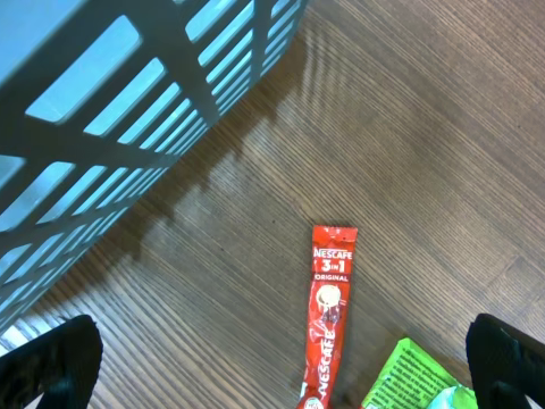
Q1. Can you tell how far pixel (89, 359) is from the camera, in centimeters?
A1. Looks like 9.2 cm.

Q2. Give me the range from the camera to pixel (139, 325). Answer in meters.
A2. 0.291 m, roughly.

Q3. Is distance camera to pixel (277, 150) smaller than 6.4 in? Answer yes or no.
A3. No

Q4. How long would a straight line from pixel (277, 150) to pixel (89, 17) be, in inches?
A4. Estimated: 8.4 in.

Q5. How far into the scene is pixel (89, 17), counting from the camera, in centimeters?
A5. About 8.1 cm.

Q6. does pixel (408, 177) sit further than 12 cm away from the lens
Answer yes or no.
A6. Yes

